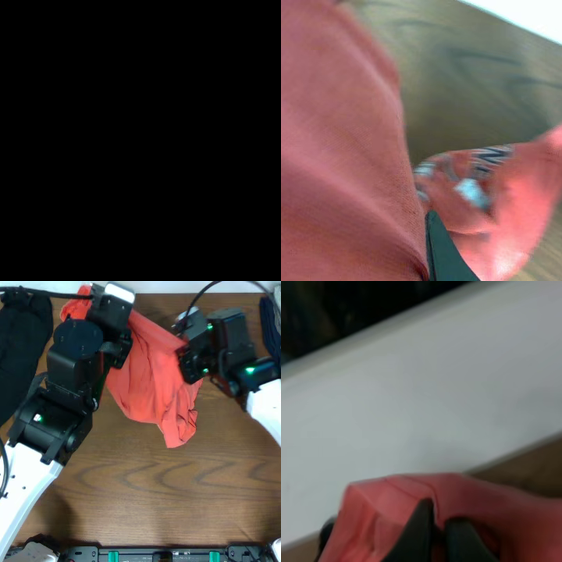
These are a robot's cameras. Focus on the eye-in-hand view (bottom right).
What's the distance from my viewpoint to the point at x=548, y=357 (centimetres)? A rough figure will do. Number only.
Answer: 47
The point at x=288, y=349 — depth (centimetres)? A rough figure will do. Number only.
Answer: 45
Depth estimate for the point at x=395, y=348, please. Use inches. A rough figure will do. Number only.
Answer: 17
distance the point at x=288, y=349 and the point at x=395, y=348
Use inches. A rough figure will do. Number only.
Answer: 7
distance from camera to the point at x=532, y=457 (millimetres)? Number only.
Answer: 568
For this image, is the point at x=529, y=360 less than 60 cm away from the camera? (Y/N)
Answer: Y.
